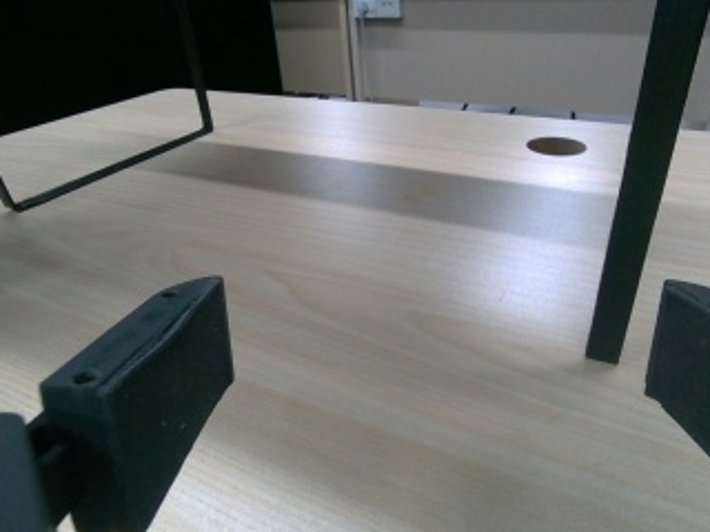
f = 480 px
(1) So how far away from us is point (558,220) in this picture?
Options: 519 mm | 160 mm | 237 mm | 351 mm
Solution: 351 mm
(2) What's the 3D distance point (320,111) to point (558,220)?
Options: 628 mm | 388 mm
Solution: 388 mm
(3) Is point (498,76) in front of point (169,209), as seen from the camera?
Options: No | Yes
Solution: No
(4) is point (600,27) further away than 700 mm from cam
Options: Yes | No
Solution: Yes
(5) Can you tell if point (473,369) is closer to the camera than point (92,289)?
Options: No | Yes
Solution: Yes
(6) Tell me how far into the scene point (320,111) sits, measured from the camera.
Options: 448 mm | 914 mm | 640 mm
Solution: 640 mm
